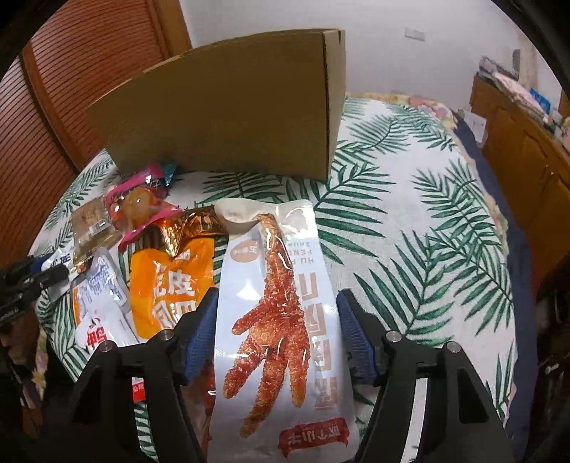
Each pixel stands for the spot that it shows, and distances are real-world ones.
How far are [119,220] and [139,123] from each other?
0.10m

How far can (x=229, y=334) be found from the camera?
9.5cm

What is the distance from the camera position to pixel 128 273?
15.3 centimetres

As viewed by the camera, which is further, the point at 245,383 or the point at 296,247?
the point at 296,247

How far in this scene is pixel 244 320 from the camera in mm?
98

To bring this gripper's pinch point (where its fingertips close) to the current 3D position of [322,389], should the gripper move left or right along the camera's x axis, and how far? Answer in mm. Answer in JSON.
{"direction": "right", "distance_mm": 20}

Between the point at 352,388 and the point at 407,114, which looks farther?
the point at 407,114

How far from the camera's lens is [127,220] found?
15.4 centimetres

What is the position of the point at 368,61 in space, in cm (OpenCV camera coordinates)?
(72.0, -141.8, 124.0)

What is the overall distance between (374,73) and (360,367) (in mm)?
2021

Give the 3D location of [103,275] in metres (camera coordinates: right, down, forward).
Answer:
(-0.145, 0.033, 0.136)

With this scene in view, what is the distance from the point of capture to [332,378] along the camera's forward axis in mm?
89

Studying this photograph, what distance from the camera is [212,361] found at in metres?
0.09

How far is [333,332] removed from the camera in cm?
9.9

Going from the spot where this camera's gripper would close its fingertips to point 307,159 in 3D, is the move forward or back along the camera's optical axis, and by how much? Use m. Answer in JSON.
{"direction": "forward", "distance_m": 0.038}

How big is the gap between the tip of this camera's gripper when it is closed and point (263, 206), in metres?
0.06

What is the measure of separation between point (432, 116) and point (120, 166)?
48.6cm

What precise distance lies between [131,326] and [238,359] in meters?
0.10

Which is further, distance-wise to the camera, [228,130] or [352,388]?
[228,130]

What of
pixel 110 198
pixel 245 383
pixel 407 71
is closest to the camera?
pixel 245 383

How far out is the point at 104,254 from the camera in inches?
5.86

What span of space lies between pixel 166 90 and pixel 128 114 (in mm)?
70

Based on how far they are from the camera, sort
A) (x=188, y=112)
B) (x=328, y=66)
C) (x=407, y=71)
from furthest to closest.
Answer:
(x=407, y=71), (x=188, y=112), (x=328, y=66)

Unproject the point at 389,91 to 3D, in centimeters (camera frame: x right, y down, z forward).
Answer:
(95.3, -124.7, 140.5)

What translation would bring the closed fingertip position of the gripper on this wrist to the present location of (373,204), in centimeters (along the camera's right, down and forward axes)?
(7.3, -6.1, 3.1)

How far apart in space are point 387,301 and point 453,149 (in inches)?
8.99

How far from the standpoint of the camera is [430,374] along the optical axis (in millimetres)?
55
